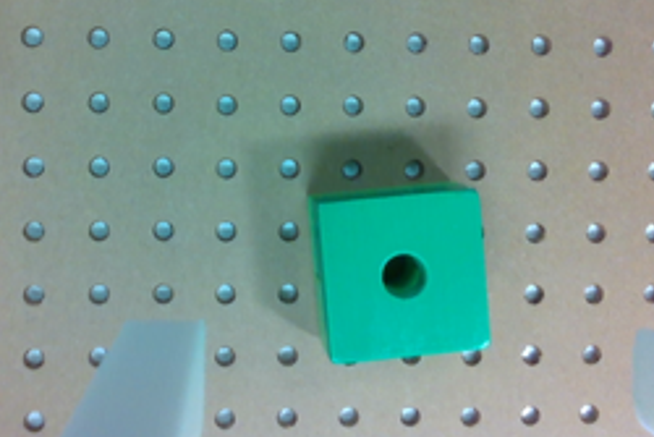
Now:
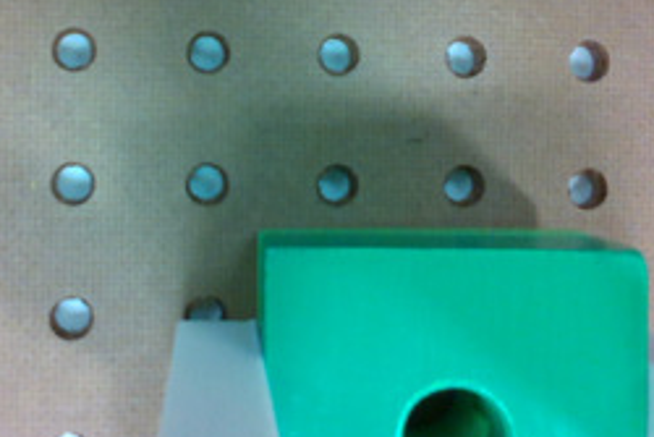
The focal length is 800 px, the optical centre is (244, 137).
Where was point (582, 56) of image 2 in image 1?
[474, 104]
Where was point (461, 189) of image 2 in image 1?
[413, 171]
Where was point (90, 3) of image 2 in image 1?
[234, 83]
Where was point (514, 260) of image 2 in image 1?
[426, 203]
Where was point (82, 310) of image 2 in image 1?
[230, 228]
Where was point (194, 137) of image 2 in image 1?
[283, 146]
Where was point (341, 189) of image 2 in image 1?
[354, 171]
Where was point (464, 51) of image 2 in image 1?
[415, 102]
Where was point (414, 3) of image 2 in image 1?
[390, 81]
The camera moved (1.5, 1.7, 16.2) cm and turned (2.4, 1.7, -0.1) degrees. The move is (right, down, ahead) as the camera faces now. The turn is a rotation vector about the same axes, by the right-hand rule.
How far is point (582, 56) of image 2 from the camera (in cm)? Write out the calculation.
Match in image 1: (474, 104)
Lens distortion: small
Without the rotation = (474, 104) rotated by (-2.4, -1.7, 0.1) degrees = (448, 138)
Disparity in x = 448 - 582 = -134 px
Pixels from centre = 448 - 244 = 204 px
Depth = (focal length * move right - pixels from centre * move ahead) / disparity = (800 * 1.5 - 204 * 16.2) / (-134) = (1200 - 3304.8) / (-134) = -2104.8 / (-134) = 15.7 cm
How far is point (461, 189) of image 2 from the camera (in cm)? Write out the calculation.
Match in image 1: (413, 171)
Lens distortion: small
Without the rotation = (413, 171) rotated by (-2.4, -1.7, 0.1) degrees = (389, 205)
Disparity in x = 389 - 461 = -72 px
Pixels from centre = 389 - 244 = 145 px
Depth = (focal length * move right - pixels from centre * move ahead) / disparity = (800 * 1.5 - 145 * 16.2) / (-72) = (1200 - 2349) / (-72) = -1149 / (-72) = 16.0 cm
